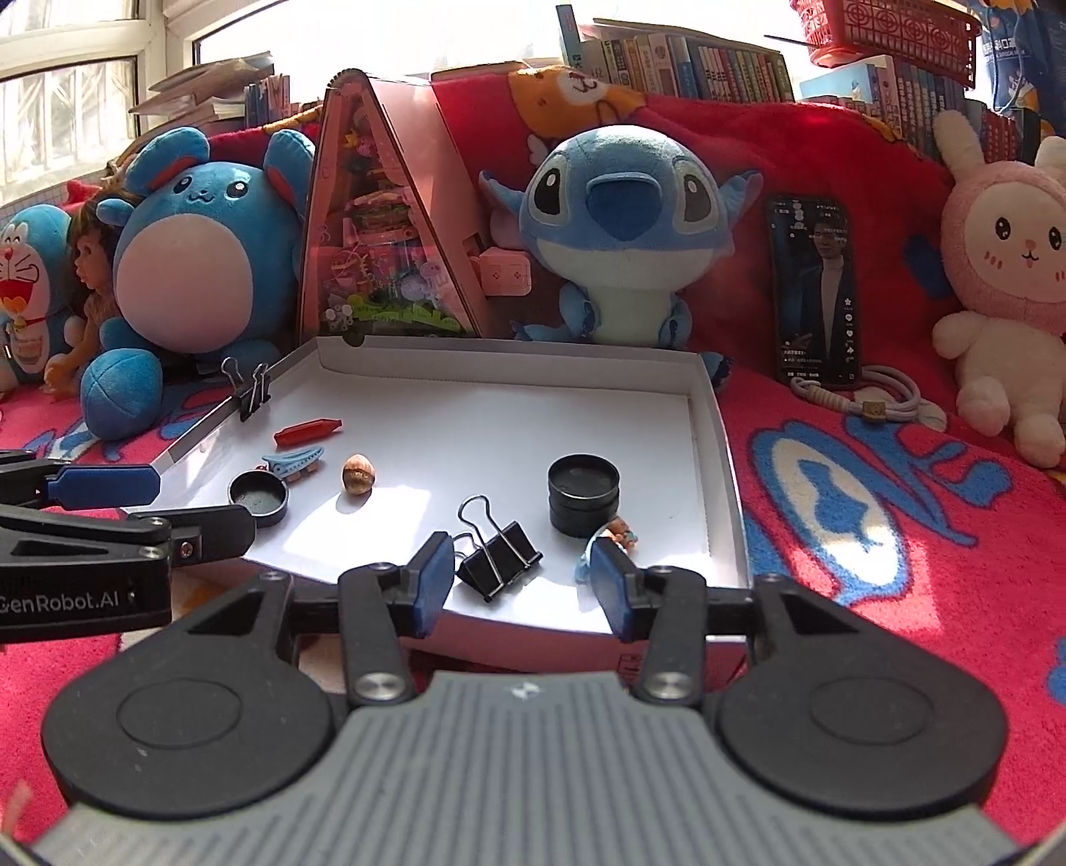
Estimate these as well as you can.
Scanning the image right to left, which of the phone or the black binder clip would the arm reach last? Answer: The black binder clip.
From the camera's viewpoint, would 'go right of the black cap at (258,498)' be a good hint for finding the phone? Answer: Yes.
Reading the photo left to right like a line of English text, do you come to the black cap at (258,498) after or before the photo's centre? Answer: Before.
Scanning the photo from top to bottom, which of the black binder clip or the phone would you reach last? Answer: The black binder clip.
